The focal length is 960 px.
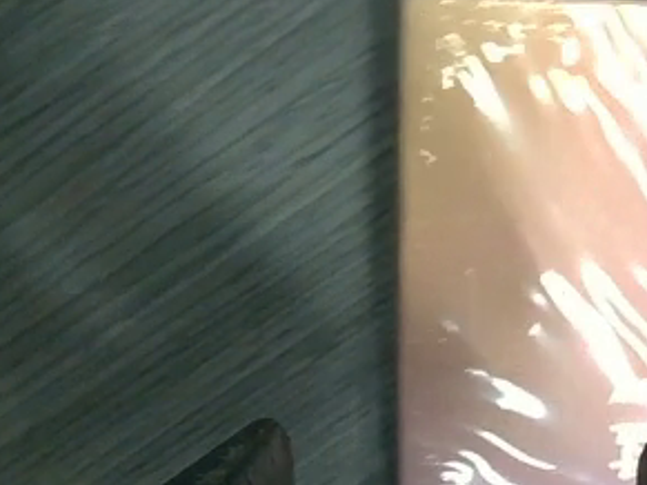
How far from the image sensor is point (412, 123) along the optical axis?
17.5 centimetres

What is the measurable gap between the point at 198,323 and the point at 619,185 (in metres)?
0.085

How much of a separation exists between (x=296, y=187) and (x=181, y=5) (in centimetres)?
3.8

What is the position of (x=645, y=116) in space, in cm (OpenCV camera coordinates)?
(6.1, -2.4, 17.7)

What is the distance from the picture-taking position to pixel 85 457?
7.62 inches

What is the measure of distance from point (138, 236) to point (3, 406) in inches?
1.64

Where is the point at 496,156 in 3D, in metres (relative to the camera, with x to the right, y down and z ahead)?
(0.032, -0.016, 0.177)

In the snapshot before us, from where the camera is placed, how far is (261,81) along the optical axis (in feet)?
0.601

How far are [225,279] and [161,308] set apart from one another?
0.52 inches

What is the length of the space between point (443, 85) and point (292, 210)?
3.7 cm

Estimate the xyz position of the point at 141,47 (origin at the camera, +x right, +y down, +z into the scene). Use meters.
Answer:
(-0.031, -0.034, 0.181)

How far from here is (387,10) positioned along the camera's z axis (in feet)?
0.598

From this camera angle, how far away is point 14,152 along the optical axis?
7.20 inches

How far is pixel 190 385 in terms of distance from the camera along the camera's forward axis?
0.631 ft

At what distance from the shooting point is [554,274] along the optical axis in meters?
0.181

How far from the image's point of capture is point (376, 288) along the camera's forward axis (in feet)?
0.628

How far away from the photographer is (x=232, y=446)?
0.133m
